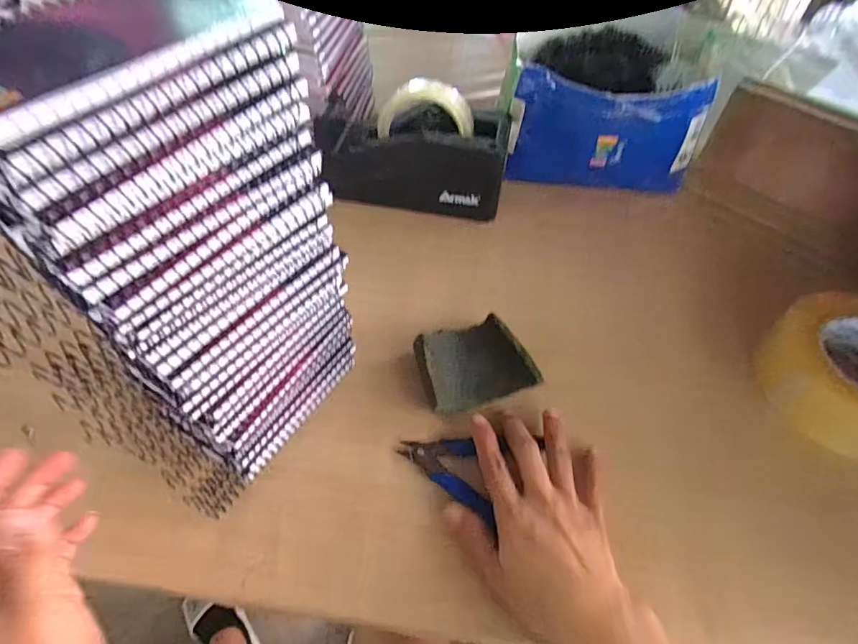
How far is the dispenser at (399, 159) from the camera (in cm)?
51.4
